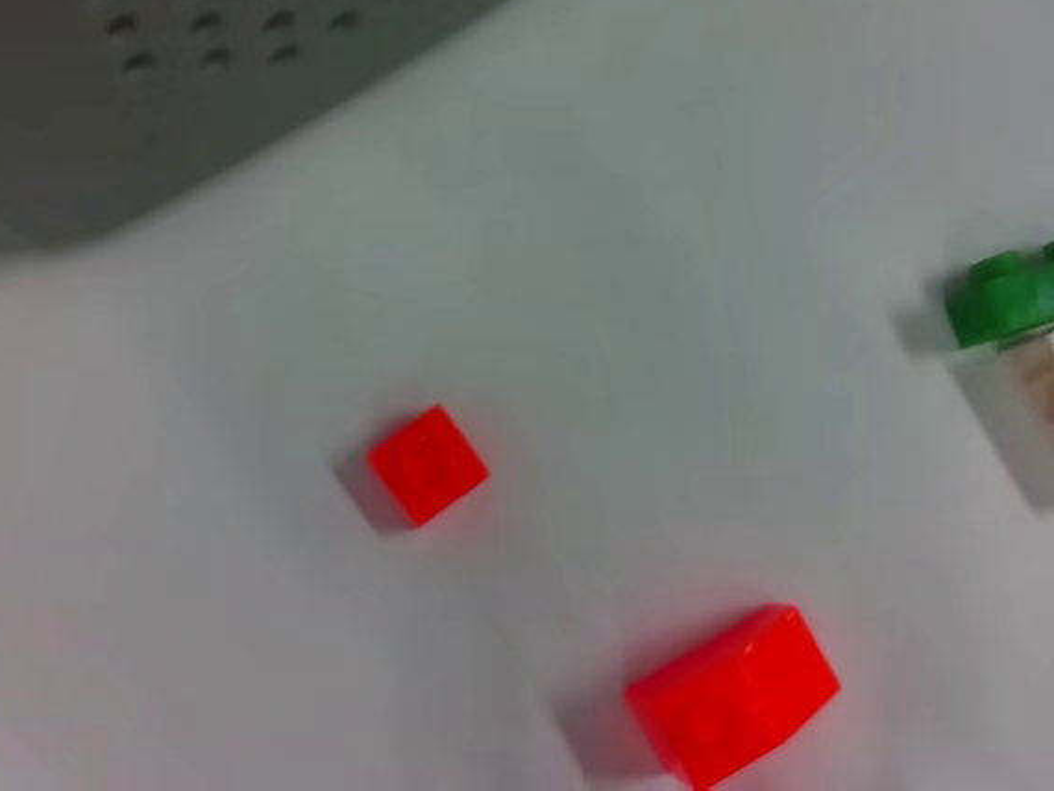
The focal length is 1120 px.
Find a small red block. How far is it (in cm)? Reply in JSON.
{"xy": [428, 462], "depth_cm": 18.7}
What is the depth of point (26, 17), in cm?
12.1
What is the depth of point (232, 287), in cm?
19.8
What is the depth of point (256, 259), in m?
0.199
